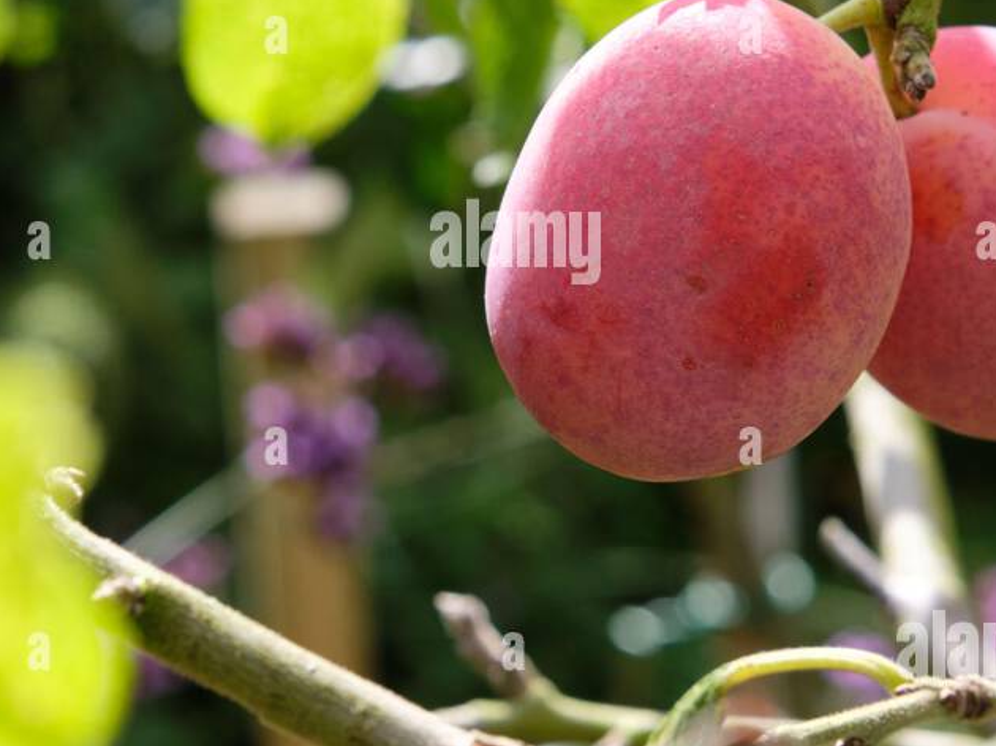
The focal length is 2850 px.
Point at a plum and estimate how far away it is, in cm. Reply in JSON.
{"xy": [701, 237], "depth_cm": 25.7}
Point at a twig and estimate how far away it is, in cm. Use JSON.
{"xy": [288, 677], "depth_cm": 25.4}
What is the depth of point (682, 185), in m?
0.26
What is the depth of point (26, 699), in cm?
16.5
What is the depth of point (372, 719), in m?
0.26
